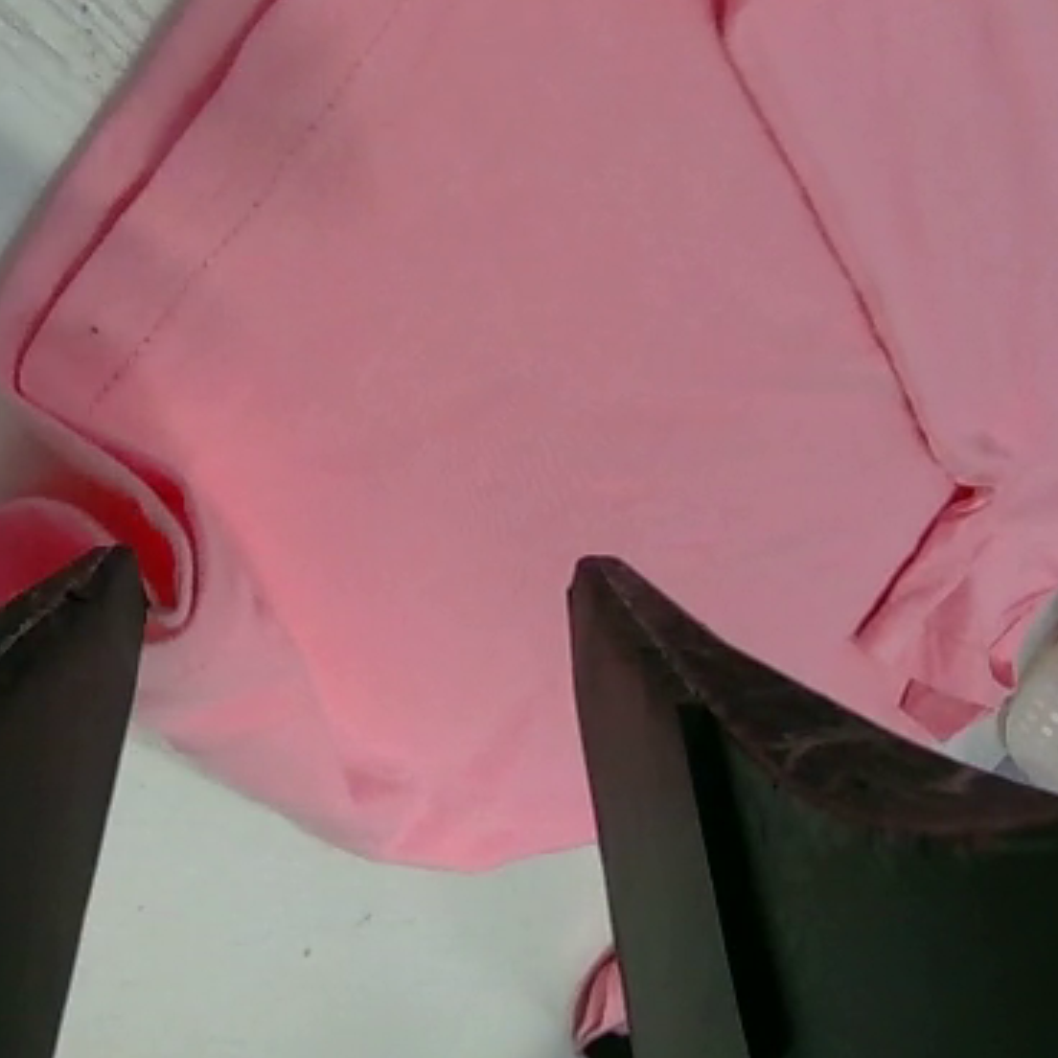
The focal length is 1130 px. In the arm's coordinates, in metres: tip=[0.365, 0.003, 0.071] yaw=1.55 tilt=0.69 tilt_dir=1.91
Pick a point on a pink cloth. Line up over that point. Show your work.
Pink cloth: pixel (590, 179)
Where the gripper would land: (156, 390)
Gap right in the picture ≈ 0.094 m
Gap up in the picture ≈ 0.012 m
Picture right, in the arm's axes = (cos(yaw), sin(yaw)) = (cos(1.55), sin(1.55)) = (0.021, 1.000)
Picture up, in the arm's axes = (-sin(yaw), cos(yaw)) = (-1.000, 0.021)
Move = gap right * picture right + gap up * picture up = 0.094 * (0.021, 1.000) + 0.012 * (-1.000, 0.021) = (-0.010, 0.094) m
Target = tip + move = (0.365, 0.003) + (-0.010, 0.094) = (0.355, 0.097) m
Distance to move = sqrt((-0.010)^2 + 0.094^2) = 0.095 m
Already lined up (within 0.02 m)? 0.095 >= 0.02, so no
